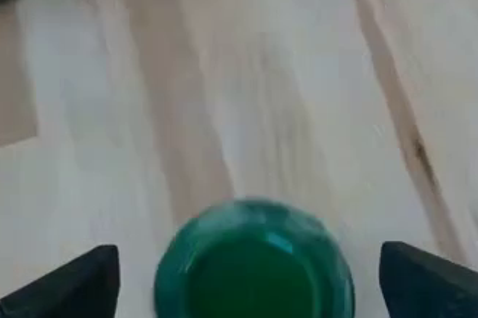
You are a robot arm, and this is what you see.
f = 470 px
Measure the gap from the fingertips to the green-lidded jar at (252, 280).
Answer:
0.006 m
